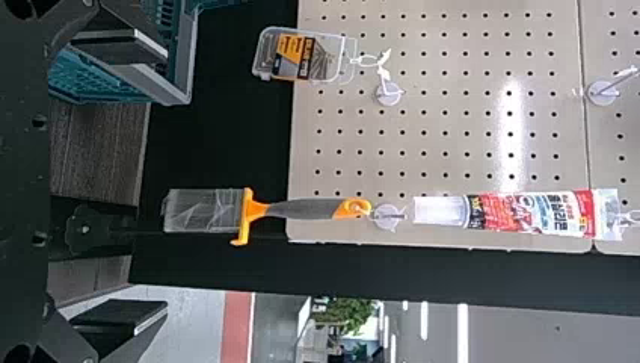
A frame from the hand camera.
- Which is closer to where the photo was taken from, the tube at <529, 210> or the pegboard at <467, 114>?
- the tube
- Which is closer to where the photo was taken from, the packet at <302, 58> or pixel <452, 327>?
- the packet at <302, 58>
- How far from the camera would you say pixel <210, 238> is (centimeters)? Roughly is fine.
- 49 centimeters
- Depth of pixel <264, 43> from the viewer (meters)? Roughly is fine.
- 0.39 meters
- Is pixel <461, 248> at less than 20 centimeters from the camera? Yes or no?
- no
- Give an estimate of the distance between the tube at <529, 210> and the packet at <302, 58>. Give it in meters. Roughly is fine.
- 0.29 meters
